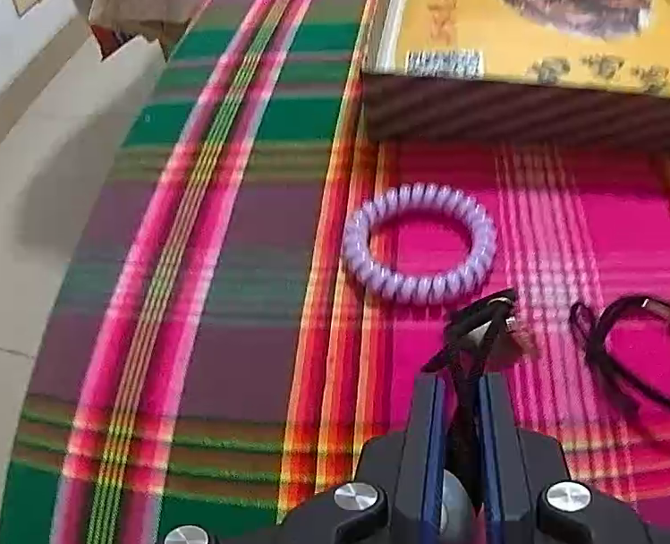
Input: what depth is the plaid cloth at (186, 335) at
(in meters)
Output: 0.187
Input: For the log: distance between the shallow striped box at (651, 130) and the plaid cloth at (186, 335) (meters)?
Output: 0.203
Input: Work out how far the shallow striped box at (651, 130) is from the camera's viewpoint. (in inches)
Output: 7.9
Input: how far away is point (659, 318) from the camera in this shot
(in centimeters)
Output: 16.4
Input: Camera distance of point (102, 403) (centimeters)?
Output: 17.5
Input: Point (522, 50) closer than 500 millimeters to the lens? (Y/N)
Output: Y
